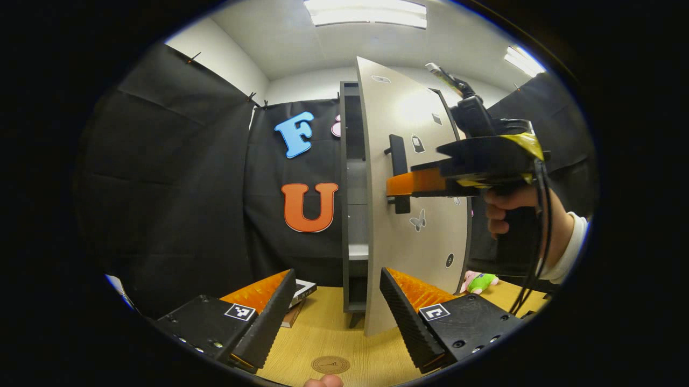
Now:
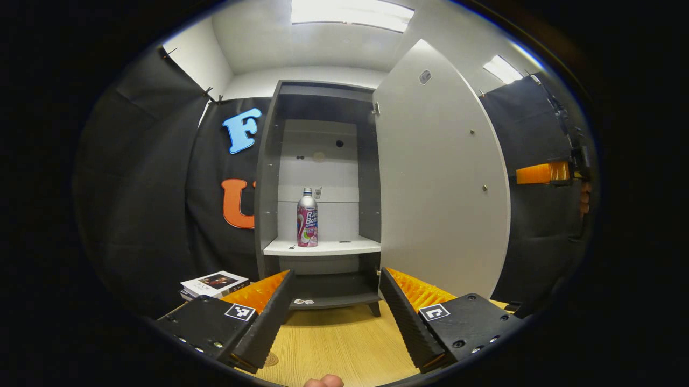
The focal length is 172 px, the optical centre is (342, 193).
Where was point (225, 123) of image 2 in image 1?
[277, 128]
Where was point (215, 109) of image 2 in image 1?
[263, 115]
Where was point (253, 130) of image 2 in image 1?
[308, 133]
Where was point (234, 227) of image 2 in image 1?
[297, 231]
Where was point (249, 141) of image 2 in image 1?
[306, 145]
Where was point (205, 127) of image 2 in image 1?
[256, 132]
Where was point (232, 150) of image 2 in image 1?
[289, 155]
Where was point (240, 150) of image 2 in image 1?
[298, 154]
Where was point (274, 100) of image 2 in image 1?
[342, 101]
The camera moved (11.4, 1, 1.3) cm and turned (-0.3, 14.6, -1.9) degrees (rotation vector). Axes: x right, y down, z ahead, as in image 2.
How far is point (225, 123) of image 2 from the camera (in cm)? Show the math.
In image 1: (277, 128)
Lens distortion: too large to triangulate
Depth by eye ≈ 83.9 cm
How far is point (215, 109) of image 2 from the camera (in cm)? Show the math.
In image 1: (263, 115)
Lens distortion: too large to triangulate
Depth by eye ≈ 82.6 cm
